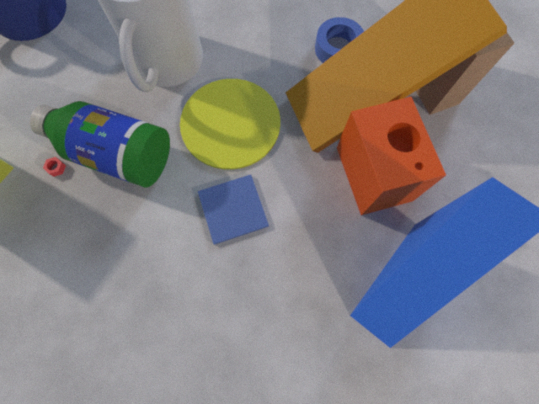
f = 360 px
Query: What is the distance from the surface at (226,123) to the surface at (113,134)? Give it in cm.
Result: 11.2
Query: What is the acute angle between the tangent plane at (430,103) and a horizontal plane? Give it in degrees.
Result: 90
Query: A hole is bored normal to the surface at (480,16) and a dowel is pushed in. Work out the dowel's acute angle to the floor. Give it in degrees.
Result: 54
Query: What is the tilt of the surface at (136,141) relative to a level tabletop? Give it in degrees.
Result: 0
